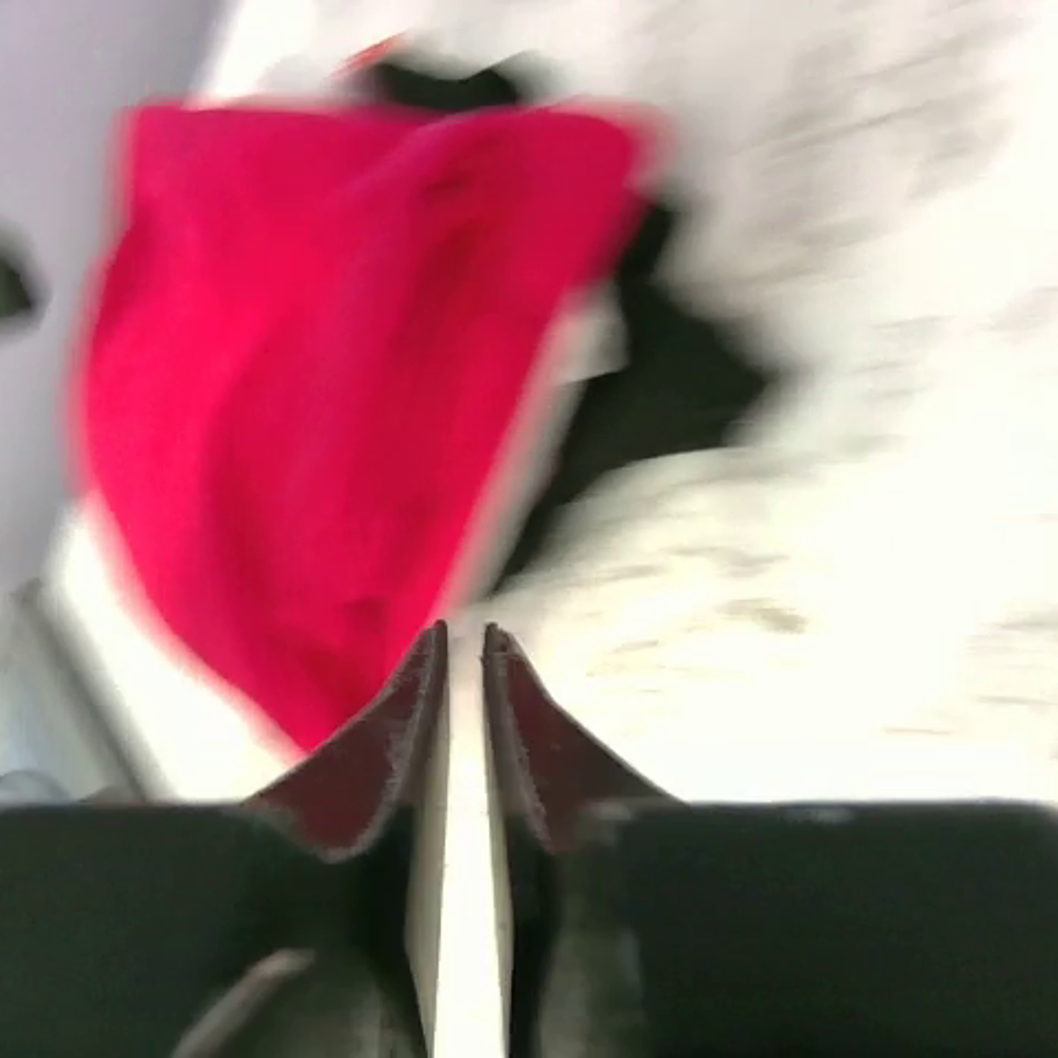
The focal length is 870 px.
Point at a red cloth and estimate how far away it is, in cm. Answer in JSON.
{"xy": [331, 296], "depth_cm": 26.1}
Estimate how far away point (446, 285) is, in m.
0.262
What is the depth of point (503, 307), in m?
0.259
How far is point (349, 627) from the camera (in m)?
0.289
